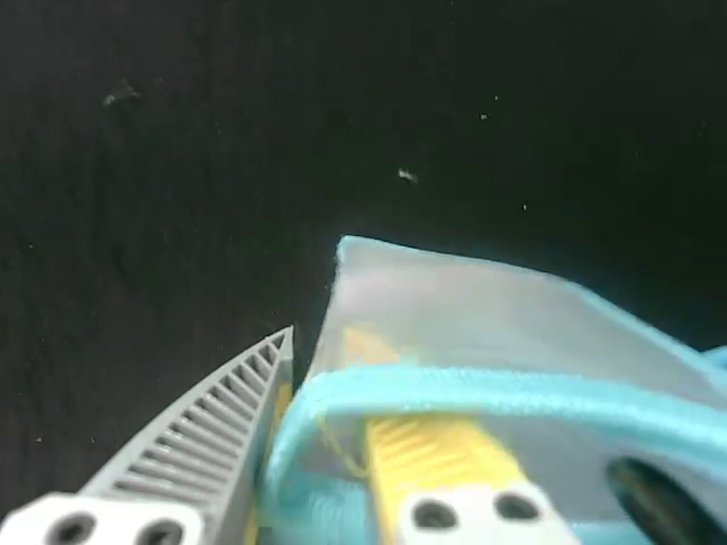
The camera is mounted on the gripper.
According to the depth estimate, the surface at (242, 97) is 329 mm from the camera.
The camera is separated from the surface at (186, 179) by 324 mm.
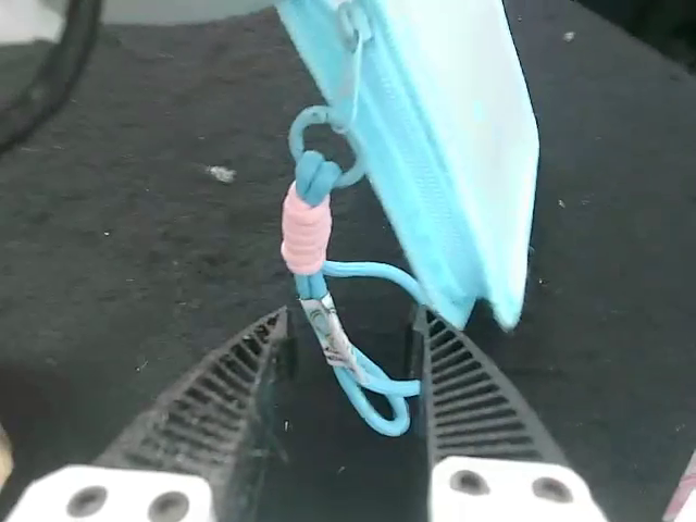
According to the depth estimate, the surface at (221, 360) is 107 mm from the camera.
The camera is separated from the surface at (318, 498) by 184 mm.
